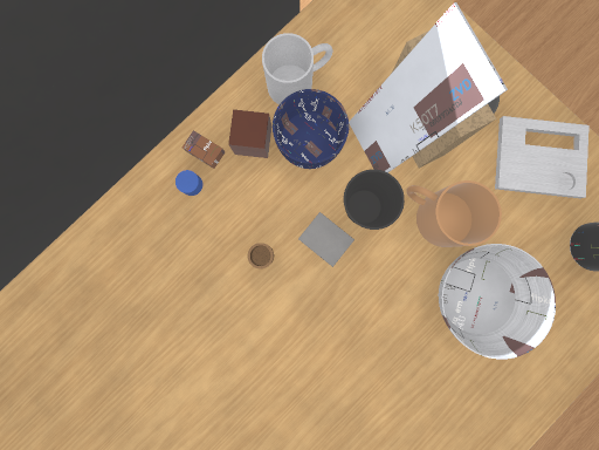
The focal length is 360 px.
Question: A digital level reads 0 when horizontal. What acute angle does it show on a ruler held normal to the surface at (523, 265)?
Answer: 17 deg

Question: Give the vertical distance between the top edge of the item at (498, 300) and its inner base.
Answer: 5.8 cm

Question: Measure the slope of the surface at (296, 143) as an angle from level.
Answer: 0 deg

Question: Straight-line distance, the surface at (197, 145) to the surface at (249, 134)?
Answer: 9.1 cm

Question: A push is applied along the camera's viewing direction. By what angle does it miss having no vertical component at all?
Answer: 85 deg

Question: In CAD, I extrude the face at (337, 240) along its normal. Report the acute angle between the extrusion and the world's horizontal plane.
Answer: 90 deg

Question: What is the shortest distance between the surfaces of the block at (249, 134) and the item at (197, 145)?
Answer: 1.6 cm

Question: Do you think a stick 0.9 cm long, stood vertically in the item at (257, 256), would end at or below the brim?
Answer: Yes

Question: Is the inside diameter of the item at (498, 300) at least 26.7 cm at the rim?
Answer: No

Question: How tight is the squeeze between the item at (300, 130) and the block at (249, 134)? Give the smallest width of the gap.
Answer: 0.8 cm

